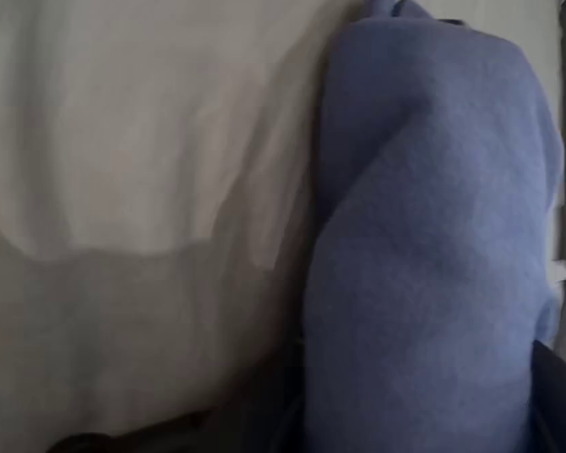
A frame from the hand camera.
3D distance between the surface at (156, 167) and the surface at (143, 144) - 5 millimetres
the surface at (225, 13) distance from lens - 79 millimetres
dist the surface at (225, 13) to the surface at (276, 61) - 20 millimetres
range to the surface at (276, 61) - 94 millimetres
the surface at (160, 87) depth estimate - 73 millimetres
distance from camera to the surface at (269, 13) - 88 millimetres
